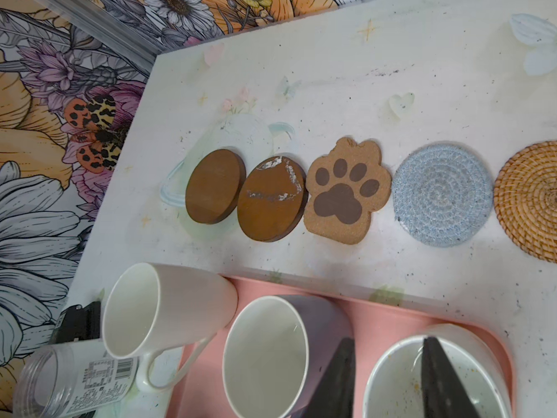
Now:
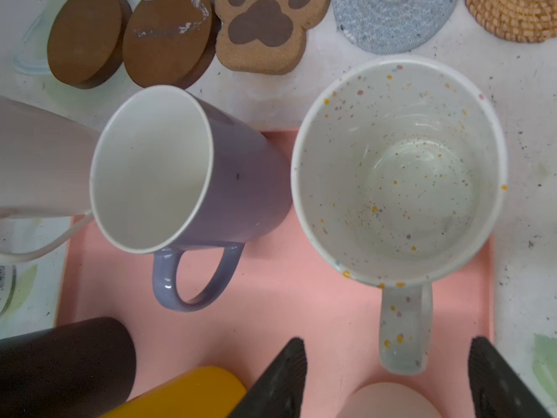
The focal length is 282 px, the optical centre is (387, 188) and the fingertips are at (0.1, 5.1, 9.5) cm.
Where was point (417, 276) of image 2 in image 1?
out of view
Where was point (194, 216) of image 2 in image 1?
[295, 402]
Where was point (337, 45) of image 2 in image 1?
[394, 229]
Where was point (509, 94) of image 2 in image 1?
[532, 302]
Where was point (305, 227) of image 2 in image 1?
out of view
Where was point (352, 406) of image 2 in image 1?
out of view
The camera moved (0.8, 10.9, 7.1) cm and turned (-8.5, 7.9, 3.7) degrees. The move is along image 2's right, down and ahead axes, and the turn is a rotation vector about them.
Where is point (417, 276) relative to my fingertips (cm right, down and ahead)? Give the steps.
In image 1: out of view, so can't triangulate
Depth ≈ 10.7 cm
Right of the camera ≈ 1.1 cm
Down from the camera ≈ 3.1 cm
Offset = (right, down, depth) − fingertips = (1.1, 3.1, 10.7) − (0.1, 5.1, 9.5) = (1.0, -2.0, 1.2) cm
Between the fingers? no
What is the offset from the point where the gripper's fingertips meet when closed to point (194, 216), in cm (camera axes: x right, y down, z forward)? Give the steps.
In image 1: (295, 402)
Lens distortion: small, but non-square pixels can throw off triangulation
Depth ≈ 14.2 cm
Right of the camera = (x − centre x) × depth ÷ focal length = (194 − 387) × 14.2 ÷ 282 = -9.7 cm
Down from the camera = (y − centre y) × depth ÷ focal length = (216 − 188) × 14.2 ÷ 282 = 1.4 cm
Offset = (right, down, depth) − fingertips = (-9.7, 1.4, 14.2) − (0.1, 5.1, 9.5) = (-9.8, -3.7, 4.7) cm
Between the fingers? no
